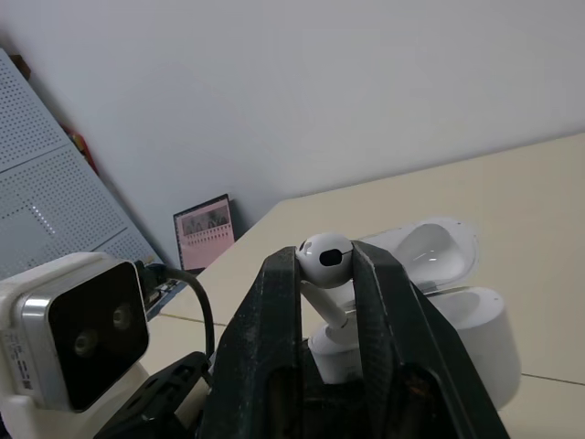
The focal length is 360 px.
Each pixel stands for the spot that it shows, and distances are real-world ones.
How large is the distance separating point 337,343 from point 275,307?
49 millimetres

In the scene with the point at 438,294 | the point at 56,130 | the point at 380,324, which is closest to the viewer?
the point at 380,324

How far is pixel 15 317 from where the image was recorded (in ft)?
0.341

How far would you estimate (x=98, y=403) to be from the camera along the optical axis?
0.129 metres

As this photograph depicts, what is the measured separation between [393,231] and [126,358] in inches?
4.24

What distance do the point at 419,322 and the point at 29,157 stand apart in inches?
58.74

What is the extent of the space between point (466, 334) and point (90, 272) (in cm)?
12.2

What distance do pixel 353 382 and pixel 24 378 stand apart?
0.327 feet

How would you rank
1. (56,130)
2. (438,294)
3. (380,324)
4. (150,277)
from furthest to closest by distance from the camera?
(56,130) > (150,277) > (438,294) > (380,324)

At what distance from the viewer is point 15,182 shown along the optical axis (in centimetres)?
118.3

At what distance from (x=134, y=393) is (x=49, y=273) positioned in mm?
54

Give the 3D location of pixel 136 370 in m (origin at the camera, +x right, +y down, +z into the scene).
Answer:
(-0.065, 0.061, 0.147)

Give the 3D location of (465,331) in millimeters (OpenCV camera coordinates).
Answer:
(44, 28, 90)

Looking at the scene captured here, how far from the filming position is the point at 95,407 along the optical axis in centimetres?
12.7

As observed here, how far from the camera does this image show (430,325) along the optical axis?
0.219ft

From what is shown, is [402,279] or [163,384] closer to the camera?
[402,279]

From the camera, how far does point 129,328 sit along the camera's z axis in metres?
0.135

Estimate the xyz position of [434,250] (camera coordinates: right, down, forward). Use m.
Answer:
(0.044, 0.008, 0.109)

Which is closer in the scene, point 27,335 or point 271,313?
point 271,313

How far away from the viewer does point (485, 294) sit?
96mm

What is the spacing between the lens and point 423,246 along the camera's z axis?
0.357 ft

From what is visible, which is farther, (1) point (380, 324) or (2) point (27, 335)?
(2) point (27, 335)

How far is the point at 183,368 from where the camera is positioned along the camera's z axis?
0.132 m
